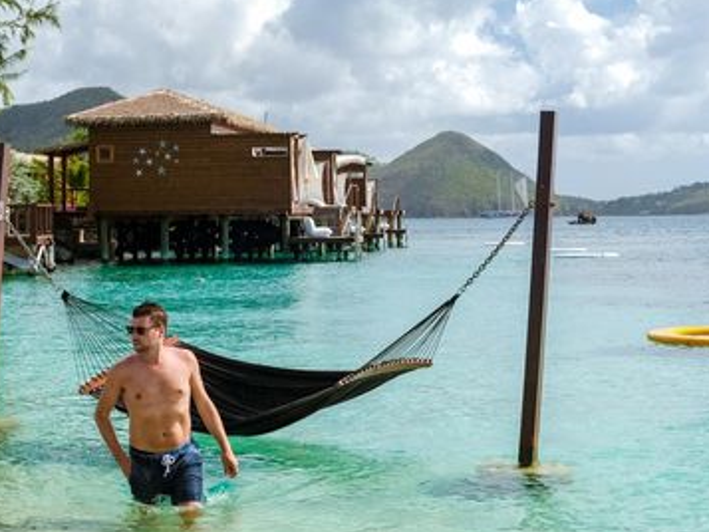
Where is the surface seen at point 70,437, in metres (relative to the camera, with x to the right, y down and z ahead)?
(-2.14, 1.30, 9.56)

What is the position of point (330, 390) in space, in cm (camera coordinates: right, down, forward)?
(-15, 76, 783)

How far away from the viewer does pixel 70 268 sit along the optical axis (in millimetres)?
34712

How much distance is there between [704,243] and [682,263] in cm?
2957

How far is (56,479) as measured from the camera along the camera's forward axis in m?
8.08

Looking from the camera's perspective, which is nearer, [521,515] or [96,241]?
[521,515]

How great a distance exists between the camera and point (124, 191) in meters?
35.9

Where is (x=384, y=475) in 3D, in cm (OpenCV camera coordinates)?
(20, 140, 861)

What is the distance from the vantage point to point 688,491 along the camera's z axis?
27.4ft

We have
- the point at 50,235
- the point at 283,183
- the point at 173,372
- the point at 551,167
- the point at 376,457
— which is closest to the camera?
the point at 173,372

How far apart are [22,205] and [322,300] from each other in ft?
28.7

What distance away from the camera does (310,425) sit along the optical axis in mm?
10477

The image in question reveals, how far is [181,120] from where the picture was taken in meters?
34.7

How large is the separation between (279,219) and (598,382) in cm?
2656

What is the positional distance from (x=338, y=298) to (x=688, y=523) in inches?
687

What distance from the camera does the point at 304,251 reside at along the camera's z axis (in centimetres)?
4256

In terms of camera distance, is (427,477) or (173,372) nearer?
(173,372)

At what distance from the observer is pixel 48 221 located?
29.7m

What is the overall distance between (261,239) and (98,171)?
6.13 meters

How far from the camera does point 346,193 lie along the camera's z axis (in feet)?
171

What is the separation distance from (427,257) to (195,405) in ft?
140

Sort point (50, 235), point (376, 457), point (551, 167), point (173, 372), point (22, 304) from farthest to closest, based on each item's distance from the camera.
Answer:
point (50, 235), point (22, 304), point (376, 457), point (551, 167), point (173, 372)

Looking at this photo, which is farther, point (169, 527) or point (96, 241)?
point (96, 241)
